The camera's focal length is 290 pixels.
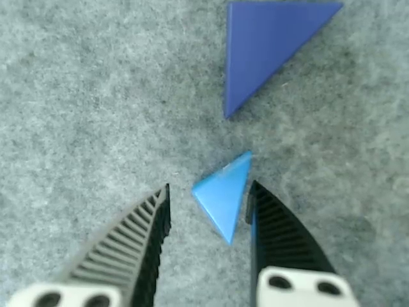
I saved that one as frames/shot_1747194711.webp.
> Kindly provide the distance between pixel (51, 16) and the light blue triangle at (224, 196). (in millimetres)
115mm.
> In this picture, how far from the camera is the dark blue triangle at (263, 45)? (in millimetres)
124mm.
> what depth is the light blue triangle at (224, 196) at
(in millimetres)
140mm.
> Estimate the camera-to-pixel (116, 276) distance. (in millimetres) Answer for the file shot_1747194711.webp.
76mm.
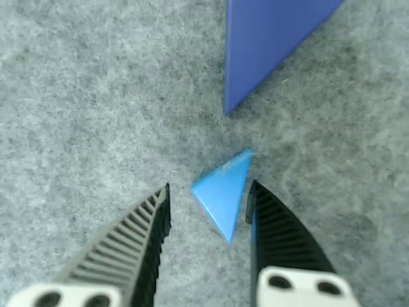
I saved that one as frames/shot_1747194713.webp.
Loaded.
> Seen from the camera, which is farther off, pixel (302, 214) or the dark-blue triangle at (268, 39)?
Pixel (302, 214).
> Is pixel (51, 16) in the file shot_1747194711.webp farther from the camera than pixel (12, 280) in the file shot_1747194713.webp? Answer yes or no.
No.
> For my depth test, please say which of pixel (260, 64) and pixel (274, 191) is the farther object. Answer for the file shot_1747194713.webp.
Pixel (274, 191).
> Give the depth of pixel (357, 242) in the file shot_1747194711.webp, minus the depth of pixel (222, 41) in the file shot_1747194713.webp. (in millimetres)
22mm.
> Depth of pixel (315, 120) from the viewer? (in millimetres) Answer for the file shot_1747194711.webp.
140mm.
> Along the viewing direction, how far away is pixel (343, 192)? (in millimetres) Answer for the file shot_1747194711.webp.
148mm.
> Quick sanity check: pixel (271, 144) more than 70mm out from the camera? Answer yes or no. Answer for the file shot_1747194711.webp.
Yes.
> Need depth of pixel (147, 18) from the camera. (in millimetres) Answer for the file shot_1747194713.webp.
130mm.
